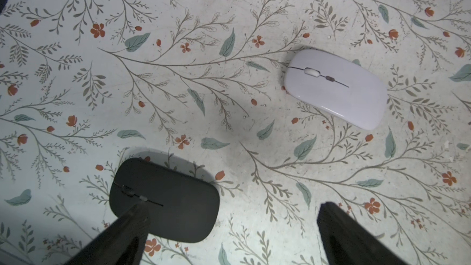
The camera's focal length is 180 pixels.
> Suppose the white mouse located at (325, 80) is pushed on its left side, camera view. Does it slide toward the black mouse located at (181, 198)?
no
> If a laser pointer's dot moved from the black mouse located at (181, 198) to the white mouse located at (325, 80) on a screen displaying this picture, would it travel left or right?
right
